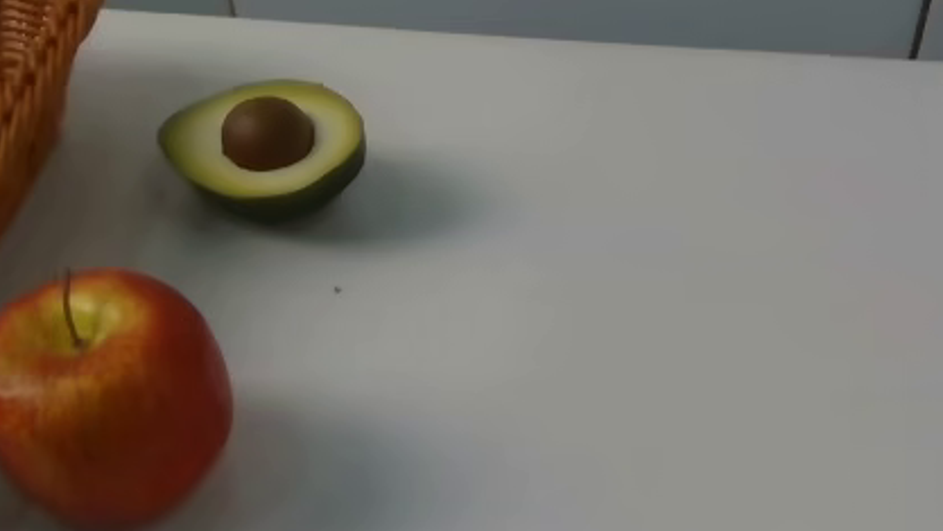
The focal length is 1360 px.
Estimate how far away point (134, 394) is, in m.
0.420
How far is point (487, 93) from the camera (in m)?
0.636
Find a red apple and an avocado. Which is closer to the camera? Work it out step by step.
Red apple: at (100, 401), depth ≈ 41.6 cm
Avocado: at (272, 150), depth ≈ 54.7 cm
Compare the depths: 41.6 < 54.7
Closer: red apple
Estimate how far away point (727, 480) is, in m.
0.481
